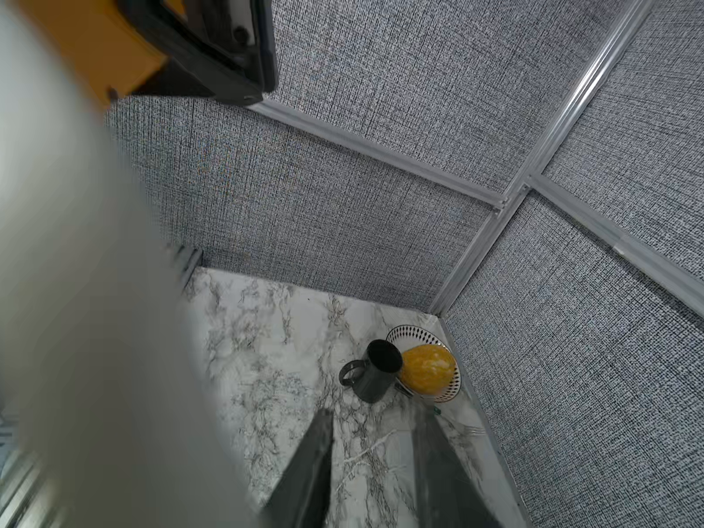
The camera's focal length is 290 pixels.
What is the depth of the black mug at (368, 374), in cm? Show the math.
Actual size ≈ 12.1 cm
Opposite edges: (354, 391), (393, 345)
Size in the image = √((393 - 354)² + (391 - 345)²) = 60 px
Depth = focal length × actual size / size in the image = 290 × 12.1 / 60 = 58.5 cm
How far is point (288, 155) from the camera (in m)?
0.675
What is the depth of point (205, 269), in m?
0.722
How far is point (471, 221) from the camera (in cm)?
85.8
